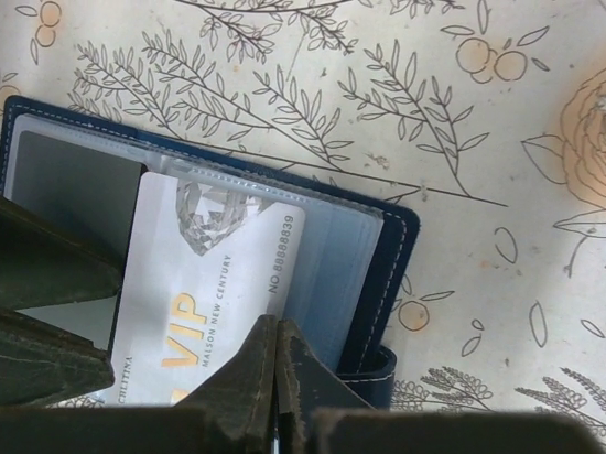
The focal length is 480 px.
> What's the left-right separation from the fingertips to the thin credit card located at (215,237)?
left: 0.8 in
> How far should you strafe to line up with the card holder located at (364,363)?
right: 1.1 in
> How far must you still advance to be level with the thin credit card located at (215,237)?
roughly 0.9 in
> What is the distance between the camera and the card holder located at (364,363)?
roughly 5.8 in
